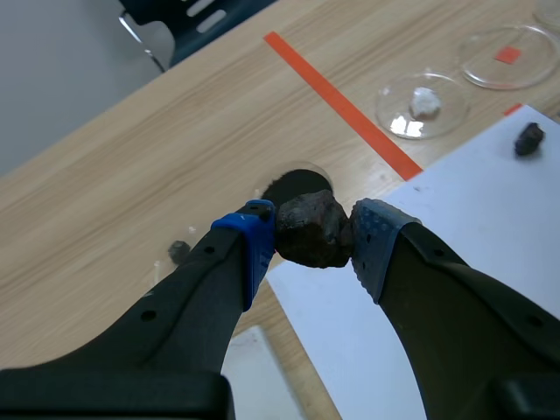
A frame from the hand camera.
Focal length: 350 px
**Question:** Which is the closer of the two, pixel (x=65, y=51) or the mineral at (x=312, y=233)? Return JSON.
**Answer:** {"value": "mineral at (x=312, y=233)"}

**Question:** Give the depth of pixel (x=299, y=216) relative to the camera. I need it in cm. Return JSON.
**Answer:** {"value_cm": 13.8}

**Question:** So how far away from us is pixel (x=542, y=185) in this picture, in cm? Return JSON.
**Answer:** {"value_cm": 28.5}

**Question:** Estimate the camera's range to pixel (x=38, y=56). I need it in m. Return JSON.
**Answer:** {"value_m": 0.893}

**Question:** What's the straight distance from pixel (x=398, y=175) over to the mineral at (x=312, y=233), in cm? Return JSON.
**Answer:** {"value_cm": 22.2}

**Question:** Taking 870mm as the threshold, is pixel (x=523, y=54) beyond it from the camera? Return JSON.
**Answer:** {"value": false}

